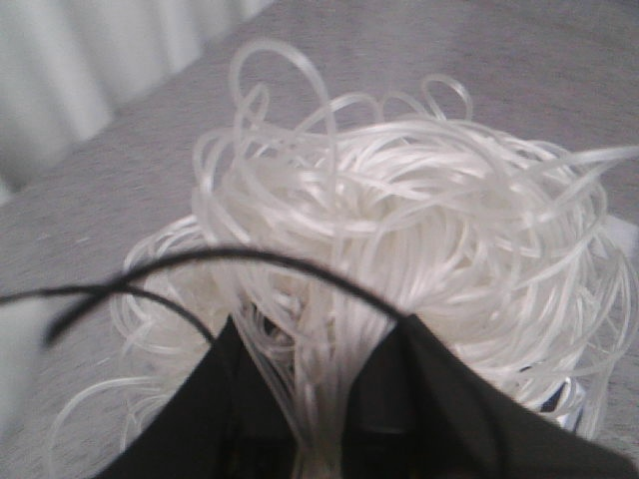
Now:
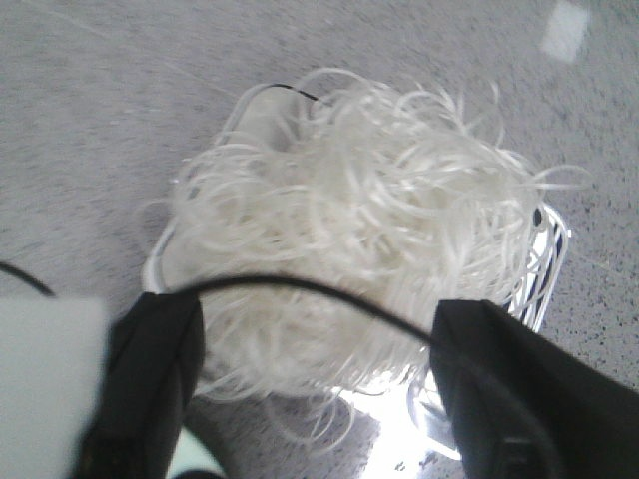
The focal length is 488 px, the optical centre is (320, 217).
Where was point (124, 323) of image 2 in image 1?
on the gripper
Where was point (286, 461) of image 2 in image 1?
out of view
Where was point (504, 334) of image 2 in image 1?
on the gripper
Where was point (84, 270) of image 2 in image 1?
hidden
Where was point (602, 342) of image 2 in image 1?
out of view
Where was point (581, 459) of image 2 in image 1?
on the gripper
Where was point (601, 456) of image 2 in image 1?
on the gripper
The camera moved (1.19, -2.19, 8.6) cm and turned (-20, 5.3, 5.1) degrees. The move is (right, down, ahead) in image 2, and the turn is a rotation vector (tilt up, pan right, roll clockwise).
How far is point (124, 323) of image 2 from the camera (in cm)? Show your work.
Match in image 1: it moves with the camera, so can't triangulate
Depth by eye ≈ 9.6 cm
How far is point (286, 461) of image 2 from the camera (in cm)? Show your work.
Match in image 1: out of view, so can't triangulate
Depth by eye ≈ 26.2 cm
